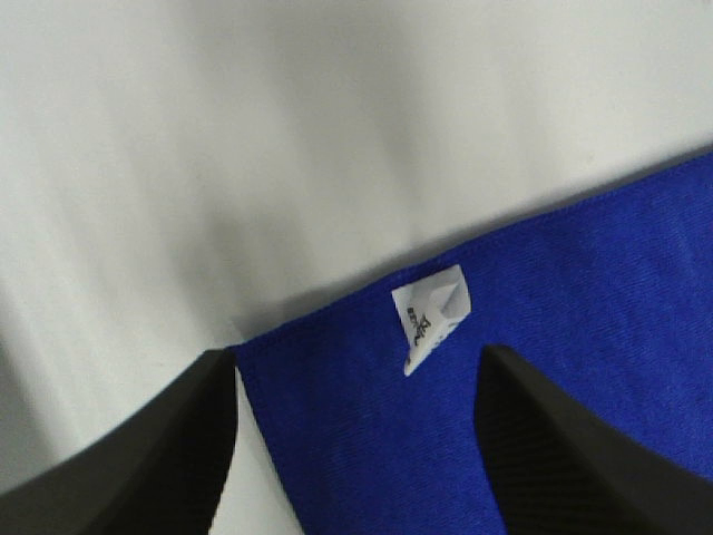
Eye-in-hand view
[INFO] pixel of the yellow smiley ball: not visible
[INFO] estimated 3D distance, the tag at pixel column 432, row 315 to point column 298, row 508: 88 millimetres
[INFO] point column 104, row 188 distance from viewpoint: 176 millimetres
